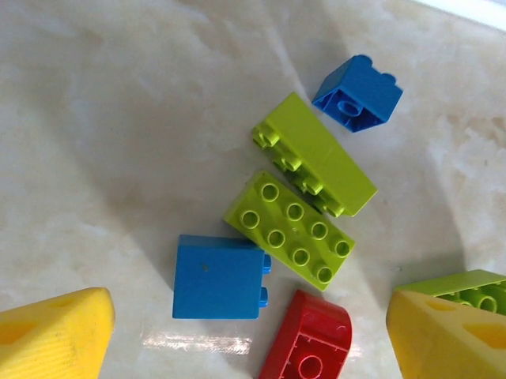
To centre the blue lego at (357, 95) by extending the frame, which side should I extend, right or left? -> right
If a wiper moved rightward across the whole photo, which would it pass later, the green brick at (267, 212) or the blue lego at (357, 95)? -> the blue lego
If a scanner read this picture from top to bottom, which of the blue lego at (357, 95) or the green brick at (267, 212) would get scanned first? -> the blue lego
